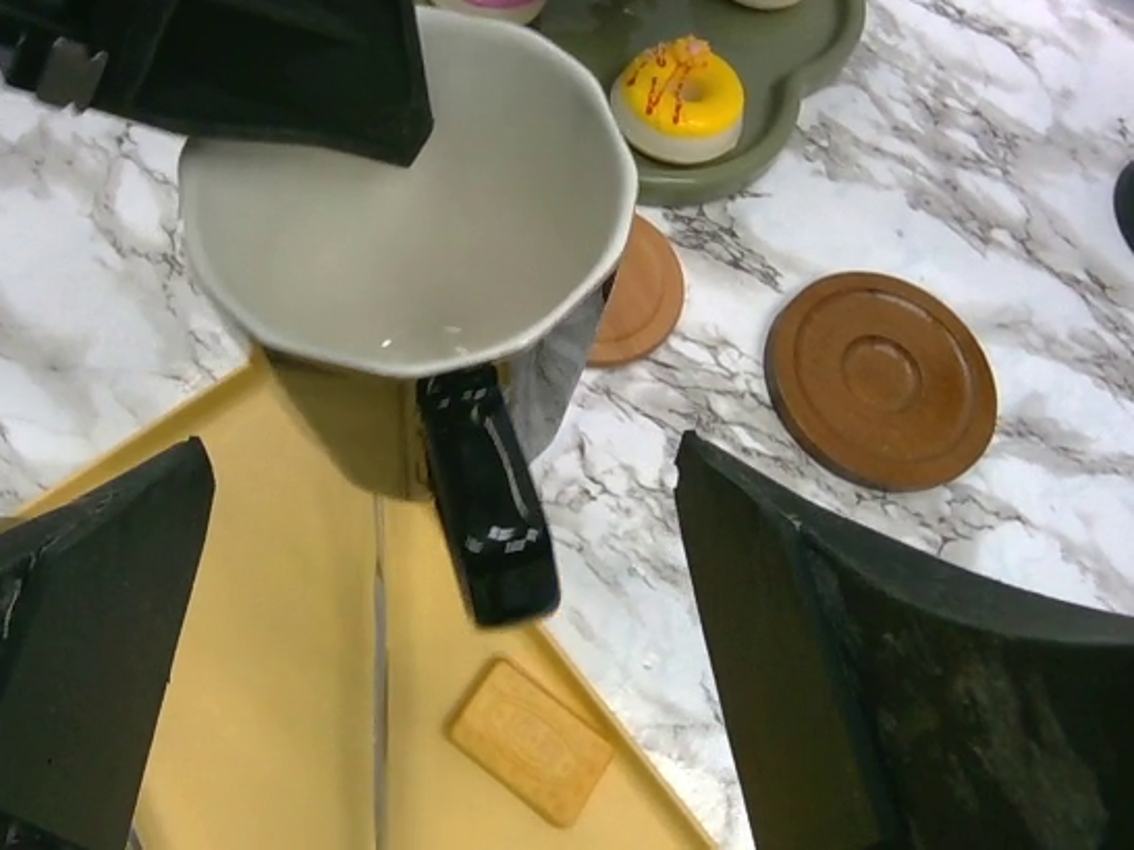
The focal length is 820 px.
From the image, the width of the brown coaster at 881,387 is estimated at 4.2 inches.
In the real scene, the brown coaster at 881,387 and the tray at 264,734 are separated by 12.2 inches, point to point.
